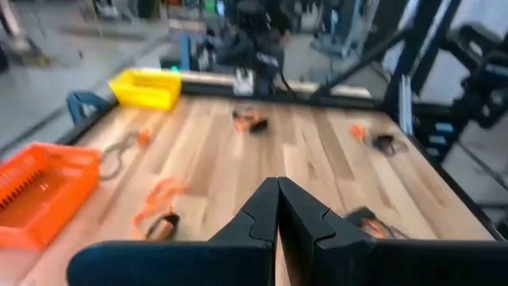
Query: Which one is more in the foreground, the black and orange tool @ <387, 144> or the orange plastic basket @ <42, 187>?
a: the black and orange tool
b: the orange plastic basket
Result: b: the orange plastic basket
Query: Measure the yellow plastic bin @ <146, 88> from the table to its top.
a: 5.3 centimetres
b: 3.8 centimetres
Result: a: 5.3 centimetres
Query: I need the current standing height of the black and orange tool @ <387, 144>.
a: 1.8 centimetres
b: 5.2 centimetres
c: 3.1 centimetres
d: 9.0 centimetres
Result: a: 1.8 centimetres
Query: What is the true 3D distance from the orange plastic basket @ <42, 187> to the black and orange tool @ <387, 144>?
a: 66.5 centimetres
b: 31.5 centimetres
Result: a: 66.5 centimetres
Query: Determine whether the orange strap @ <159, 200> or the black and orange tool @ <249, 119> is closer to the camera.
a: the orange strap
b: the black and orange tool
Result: a: the orange strap
